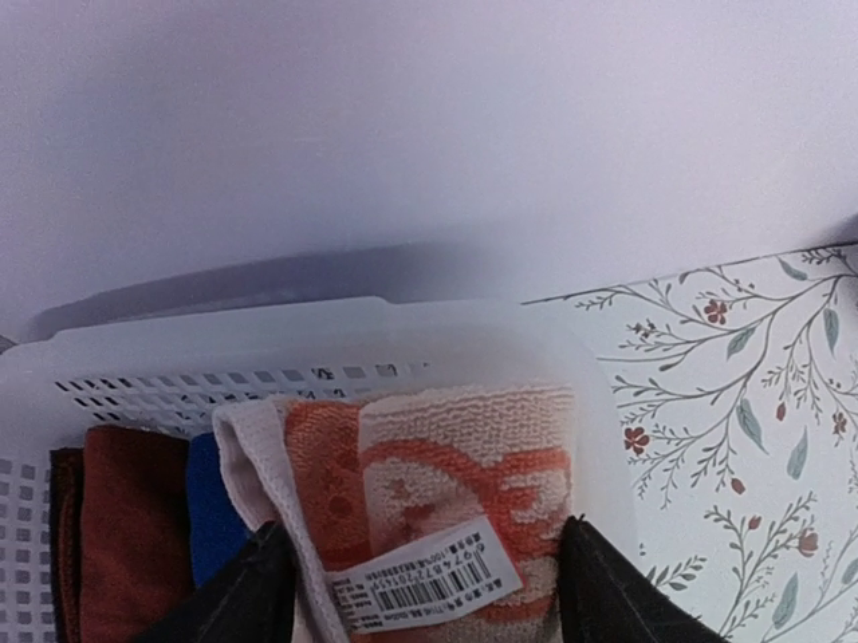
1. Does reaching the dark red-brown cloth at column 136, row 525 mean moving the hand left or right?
left
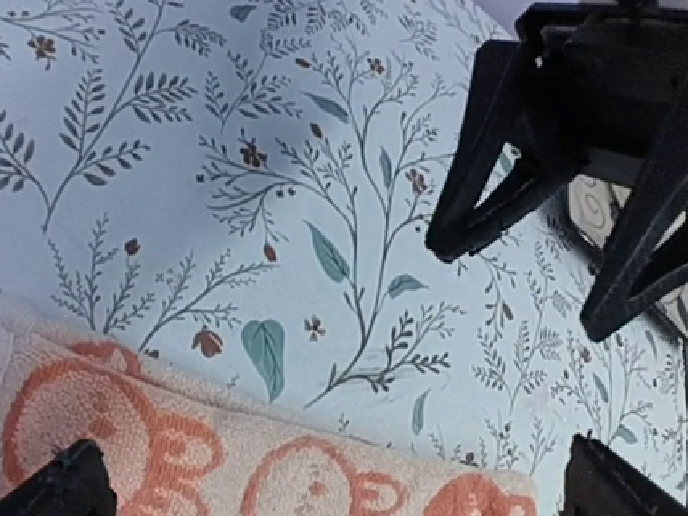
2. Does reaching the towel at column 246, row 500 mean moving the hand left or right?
left
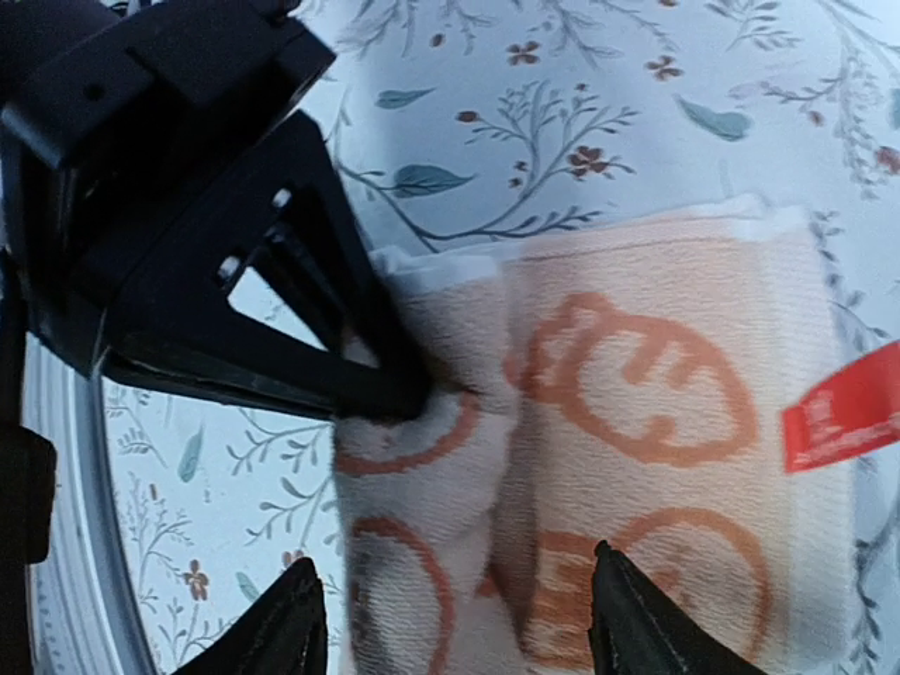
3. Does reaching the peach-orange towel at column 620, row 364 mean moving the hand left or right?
right
